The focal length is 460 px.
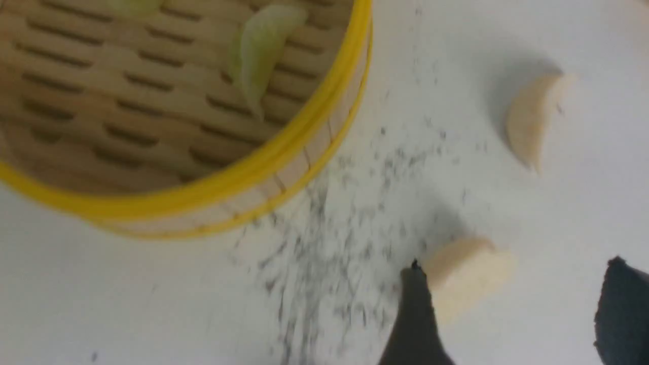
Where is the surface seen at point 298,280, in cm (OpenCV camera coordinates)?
(-2.0, 4.9, 25.2)

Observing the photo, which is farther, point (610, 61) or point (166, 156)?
point (610, 61)

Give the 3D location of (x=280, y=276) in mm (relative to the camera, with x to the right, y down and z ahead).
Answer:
(-30, 47, 253)

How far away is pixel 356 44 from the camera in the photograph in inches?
8.45

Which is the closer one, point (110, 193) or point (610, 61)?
point (110, 193)

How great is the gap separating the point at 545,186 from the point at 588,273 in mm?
51

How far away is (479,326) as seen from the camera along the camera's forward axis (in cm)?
24.0

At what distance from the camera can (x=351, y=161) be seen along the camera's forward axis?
0.269 meters

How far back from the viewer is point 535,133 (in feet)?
0.832

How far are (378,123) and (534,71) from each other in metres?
0.099

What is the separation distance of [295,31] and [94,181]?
136mm

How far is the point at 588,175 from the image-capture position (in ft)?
0.849

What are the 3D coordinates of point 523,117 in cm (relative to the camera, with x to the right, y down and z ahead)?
(10.6, -4.1, 25.8)

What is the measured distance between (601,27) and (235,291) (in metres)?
0.270

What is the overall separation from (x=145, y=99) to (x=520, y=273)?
225 millimetres

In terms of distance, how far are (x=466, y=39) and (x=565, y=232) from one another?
5.09 inches

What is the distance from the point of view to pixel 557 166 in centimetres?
26.1

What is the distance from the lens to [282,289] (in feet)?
0.825

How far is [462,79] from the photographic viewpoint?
10.99 inches

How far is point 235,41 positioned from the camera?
255mm
